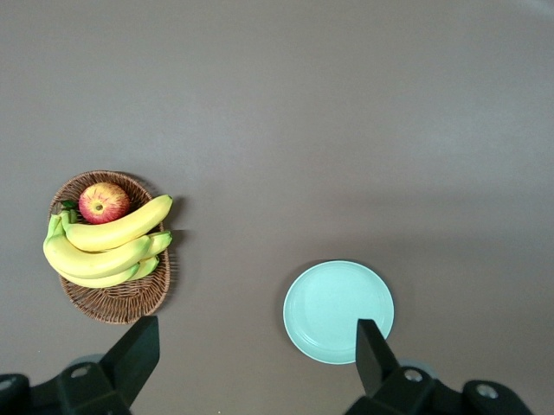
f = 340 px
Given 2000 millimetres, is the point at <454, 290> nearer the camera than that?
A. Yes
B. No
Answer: A
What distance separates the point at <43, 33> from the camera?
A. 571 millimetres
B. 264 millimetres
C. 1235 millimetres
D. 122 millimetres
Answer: A
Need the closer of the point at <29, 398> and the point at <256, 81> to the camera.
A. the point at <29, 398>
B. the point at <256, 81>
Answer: A
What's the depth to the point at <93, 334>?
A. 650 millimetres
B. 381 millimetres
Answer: A
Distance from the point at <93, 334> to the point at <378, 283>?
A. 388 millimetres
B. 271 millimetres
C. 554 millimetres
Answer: C
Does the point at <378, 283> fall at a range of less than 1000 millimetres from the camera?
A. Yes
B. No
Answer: A
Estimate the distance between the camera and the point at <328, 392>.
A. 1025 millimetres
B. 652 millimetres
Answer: B
